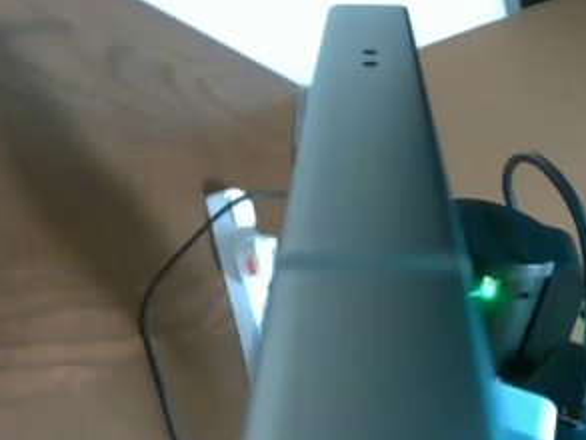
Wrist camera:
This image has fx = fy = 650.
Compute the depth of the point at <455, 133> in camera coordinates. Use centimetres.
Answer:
~105.5 cm
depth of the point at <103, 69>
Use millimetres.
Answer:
~609 mm
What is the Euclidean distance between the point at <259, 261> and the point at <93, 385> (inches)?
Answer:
~9.3 in
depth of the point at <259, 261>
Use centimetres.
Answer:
~68.4 cm
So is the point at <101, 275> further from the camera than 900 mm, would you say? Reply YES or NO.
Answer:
NO
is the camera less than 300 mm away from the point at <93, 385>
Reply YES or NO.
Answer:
NO
